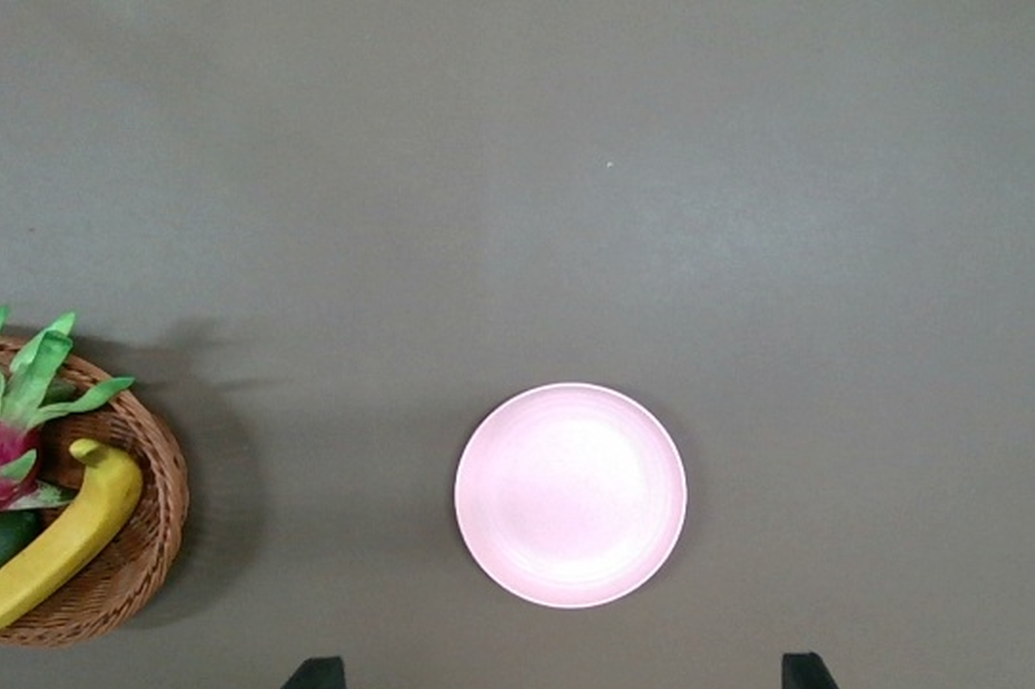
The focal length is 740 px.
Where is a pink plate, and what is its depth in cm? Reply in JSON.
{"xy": [571, 495], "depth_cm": 64.6}
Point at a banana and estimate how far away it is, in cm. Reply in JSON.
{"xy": [65, 535], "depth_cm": 58.4}
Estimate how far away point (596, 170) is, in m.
0.619
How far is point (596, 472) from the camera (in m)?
0.644
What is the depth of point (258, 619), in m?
0.658
